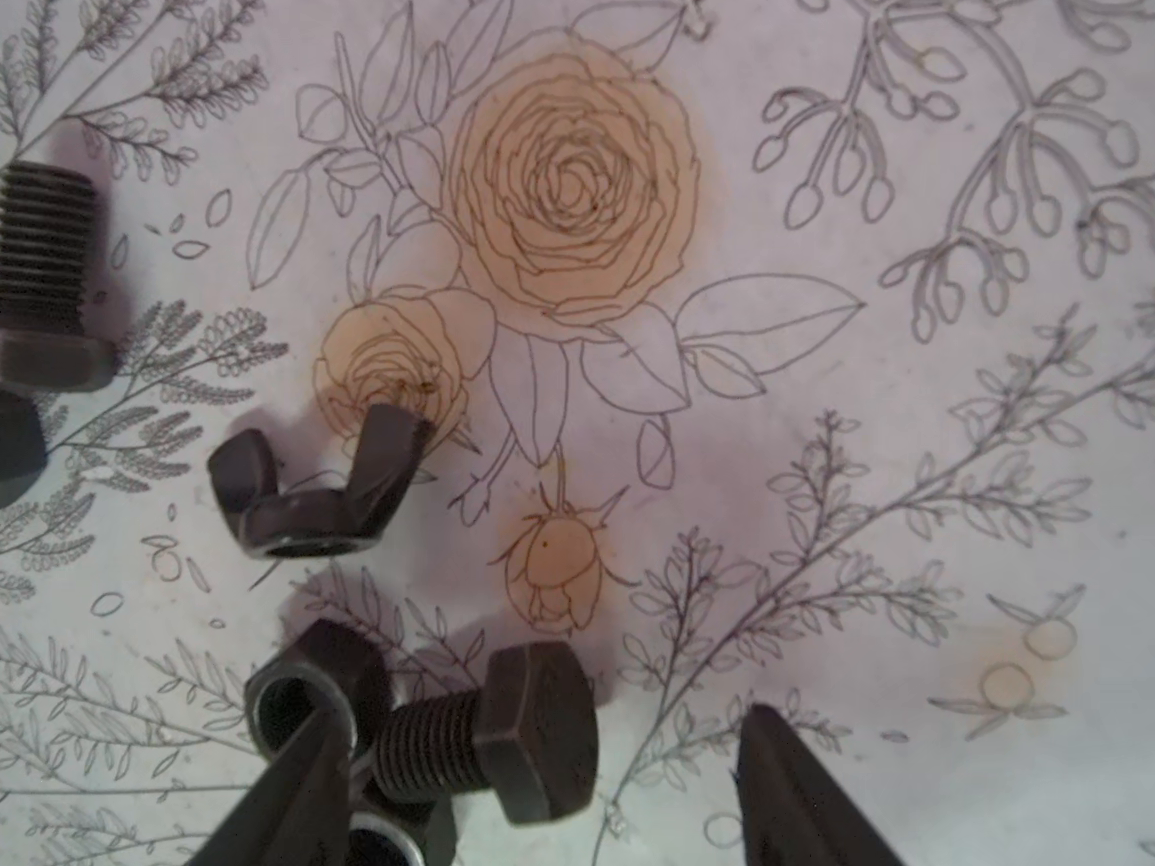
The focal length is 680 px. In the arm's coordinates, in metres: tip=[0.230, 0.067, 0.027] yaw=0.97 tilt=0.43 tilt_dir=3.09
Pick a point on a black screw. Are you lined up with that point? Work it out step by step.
Black screw: pixel (427, 742)
Going straight down, the gripper lands at: (537, 750)
Gap right in the picture ~ -0.017 m
Gap up in the picture ~ -0.002 m
Picture right, in the arm's axes = (cos(yaw), sin(yaw)) = (cos(0.97), sin(0.97)) = (0.565, 0.825)
Picture up, in the arm's axes = (-sin(yaw), cos(yaw)) = (-0.825, 0.565)
Move = gap right * picture right + gap up * picture up = -0.017 * (0.565, 0.825) + (-0.002) * (-0.825, 0.565) = (-0.008, -0.015) m
Target = tip + move = (0.230, 0.067) + (-0.008, -0.015) = (0.222, 0.052) m
Distance to move = sqrt((-0.008)**2 + (-0.015)**2) = 0.017 m
Lined up (within 0.02 m)? 0.017 < 0.02, so yes
